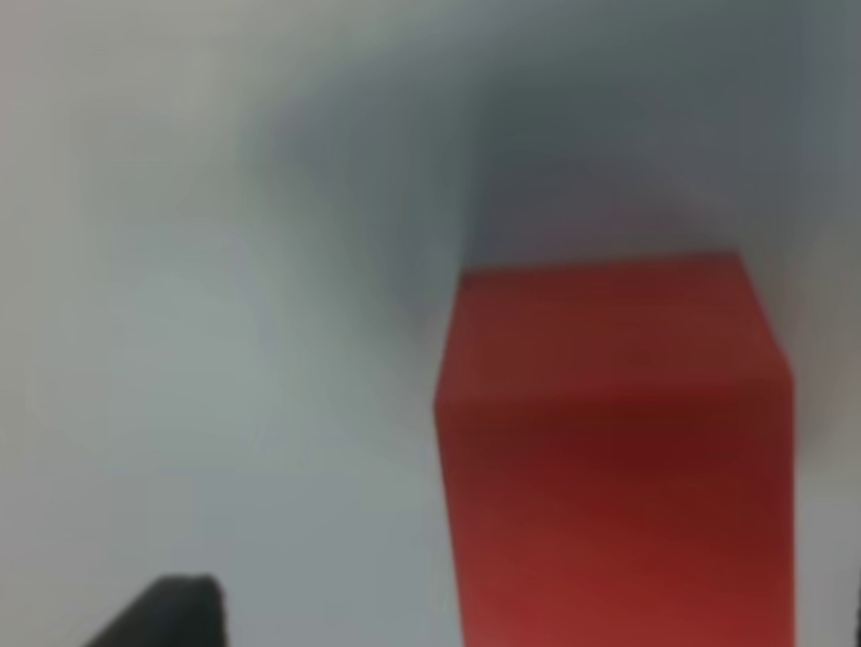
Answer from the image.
Check whether the red block seen at (617, 476) lies right of the TCP. Reply YES or NO.
Answer: YES
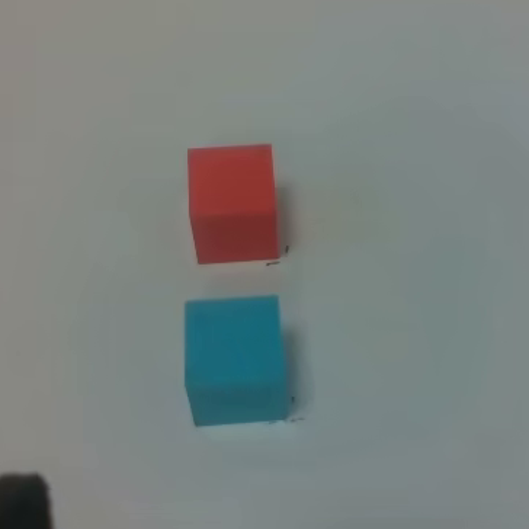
Check whether the red block lies right of the TCP. Reply YES or NO.
Answer: NO
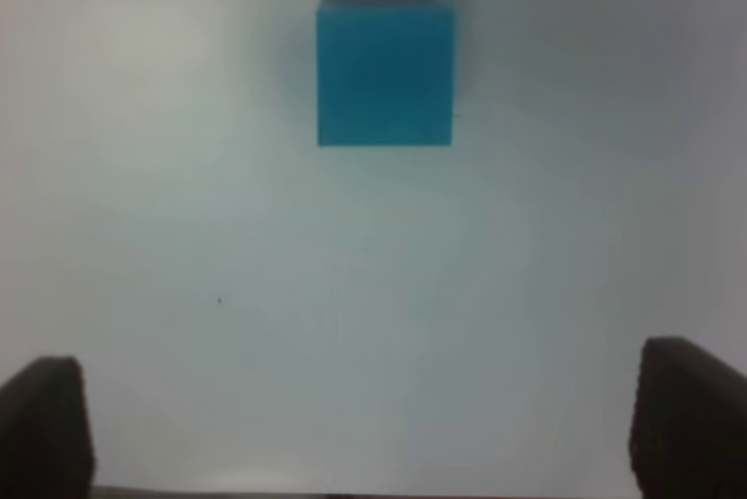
Check whether the blue cube lies right of the TCP. Reply YES or NO.
Answer: YES
